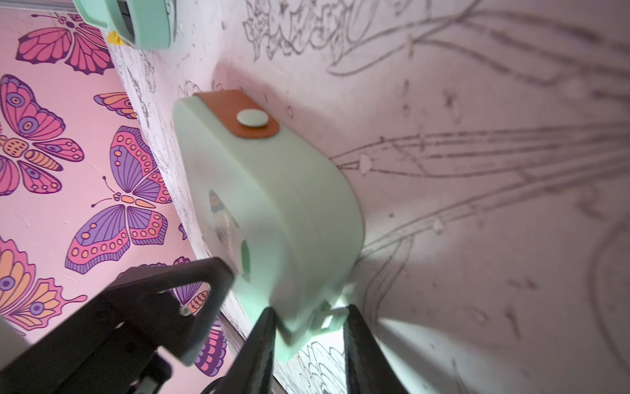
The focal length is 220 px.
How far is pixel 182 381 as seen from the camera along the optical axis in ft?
1.708

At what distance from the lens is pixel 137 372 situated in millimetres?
128

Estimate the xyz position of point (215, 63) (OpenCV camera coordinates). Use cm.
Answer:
(-5.1, -6.5, 12.0)

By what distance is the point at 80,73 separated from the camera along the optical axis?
47.2 centimetres

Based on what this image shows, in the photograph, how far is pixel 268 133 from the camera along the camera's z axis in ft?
0.265

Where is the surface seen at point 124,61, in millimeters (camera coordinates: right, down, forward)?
(-295, -193, 349)

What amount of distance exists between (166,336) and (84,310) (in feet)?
0.139

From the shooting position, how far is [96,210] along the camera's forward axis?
0.464 metres

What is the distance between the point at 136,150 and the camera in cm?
51.3

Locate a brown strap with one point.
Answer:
[225, 99]

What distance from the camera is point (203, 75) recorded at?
0.137 m

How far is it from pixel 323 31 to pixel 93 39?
703 mm

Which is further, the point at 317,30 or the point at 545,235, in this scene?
the point at 317,30

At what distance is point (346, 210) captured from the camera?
7.2 centimetres

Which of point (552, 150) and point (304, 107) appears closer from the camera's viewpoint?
point (552, 150)

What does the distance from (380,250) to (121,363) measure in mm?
156

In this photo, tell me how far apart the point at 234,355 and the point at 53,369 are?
524 mm

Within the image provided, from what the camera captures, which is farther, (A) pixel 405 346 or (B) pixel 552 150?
(A) pixel 405 346
